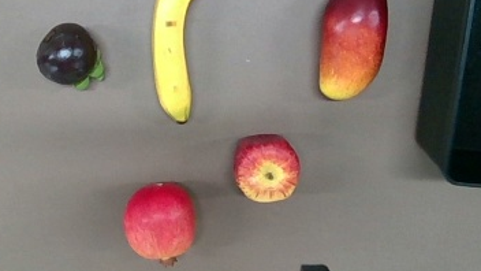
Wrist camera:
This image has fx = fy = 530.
Prompt: State whether the round red pomegranate lies to the right or left of the red-yellow mango as seen in the image.
Response: left

Prompt: To get to the banana, must the apple move right or left in the picture?
Response: left

Prompt: Horizontal direction for moving the banana to the box located at [442, 73]? (left/right)
Response: right

Prompt: The apple narrower than 4 in? Reply YES or NO.
Response: YES

Prompt: Compared with the dark purple mangosteen, is the banana further right or left in the photo?
Response: right

Prompt: To drag the banana across to the box located at [442, 73], does it go up or down in the image?
Response: down

Prompt: With the gripper camera view in mind, would the round red pomegranate be narrower than 6.8 in? Reply YES or NO.
Response: YES

Prompt: Quick one: in the image, is the apple down or up from the dark purple mangosteen?
Response: down

